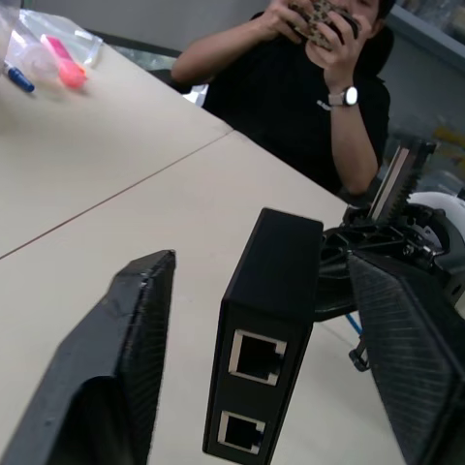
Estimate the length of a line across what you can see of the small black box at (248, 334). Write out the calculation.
Actual span ≈ 2.1 cm
Opposite edges: (218, 327), (305, 349)
Apparent span = √((305 - 218)² + (349 - 327)²) = 90 px
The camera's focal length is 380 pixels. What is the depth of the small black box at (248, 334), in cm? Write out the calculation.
Distance from the camera = focal length × actual span / apparent span = 380 × 2.1 / 90 = 8.9 cm
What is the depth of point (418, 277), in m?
0.08
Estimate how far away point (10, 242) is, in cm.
24.9
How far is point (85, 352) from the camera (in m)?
0.06
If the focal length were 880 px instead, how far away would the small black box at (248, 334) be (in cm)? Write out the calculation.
Distance from the camera = focal length × actual span / apparent span = 880 × 2.1 / 90 = 20.5 cm
